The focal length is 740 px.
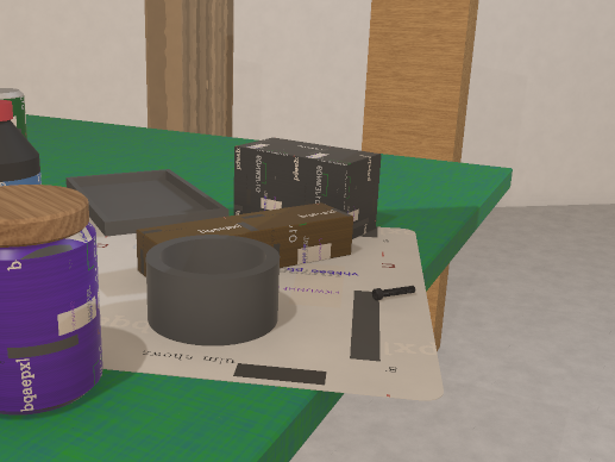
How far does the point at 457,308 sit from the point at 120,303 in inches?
83.12

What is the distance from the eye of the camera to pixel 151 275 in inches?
19.69

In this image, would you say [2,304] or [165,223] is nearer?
[2,304]

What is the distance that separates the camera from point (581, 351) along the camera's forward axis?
90.19 inches

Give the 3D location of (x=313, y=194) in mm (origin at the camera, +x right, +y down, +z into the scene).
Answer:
(5, -35, 715)

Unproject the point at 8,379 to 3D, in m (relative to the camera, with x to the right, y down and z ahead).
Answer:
(-0.161, 0.080, 0.385)

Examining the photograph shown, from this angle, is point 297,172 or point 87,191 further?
point 87,191

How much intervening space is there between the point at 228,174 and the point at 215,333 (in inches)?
19.86

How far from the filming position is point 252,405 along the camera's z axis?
16.76 inches

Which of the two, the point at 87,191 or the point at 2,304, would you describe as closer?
the point at 2,304

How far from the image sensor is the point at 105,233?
0.704 metres

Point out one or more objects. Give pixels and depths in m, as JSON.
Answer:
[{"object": "jar", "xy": [23, 297], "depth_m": 0.374}, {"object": "box", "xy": [307, 179], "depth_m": 0.715}, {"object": "tray", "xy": [143, 200], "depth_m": 0.822}]

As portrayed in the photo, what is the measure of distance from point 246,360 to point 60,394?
12.5cm

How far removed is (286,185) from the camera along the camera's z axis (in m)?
0.731

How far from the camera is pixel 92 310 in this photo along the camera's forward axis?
41.1cm

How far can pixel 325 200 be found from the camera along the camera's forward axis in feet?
2.328

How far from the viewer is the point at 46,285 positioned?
14.89 inches

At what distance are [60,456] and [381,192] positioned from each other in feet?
1.996
